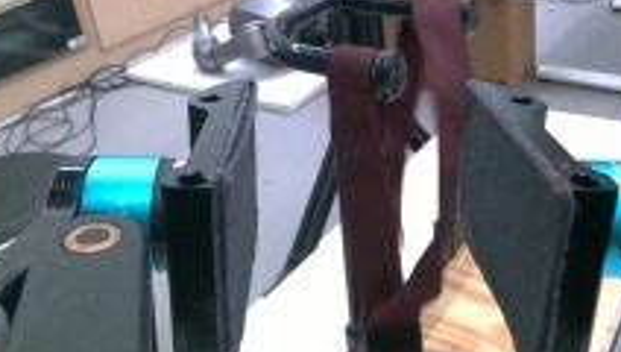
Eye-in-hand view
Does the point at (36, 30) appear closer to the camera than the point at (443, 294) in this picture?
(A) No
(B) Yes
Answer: (A)
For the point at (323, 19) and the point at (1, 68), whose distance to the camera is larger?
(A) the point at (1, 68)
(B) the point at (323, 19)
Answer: (A)
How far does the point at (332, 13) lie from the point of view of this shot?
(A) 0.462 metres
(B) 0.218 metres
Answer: (B)
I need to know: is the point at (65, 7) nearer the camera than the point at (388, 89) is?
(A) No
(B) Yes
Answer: (A)
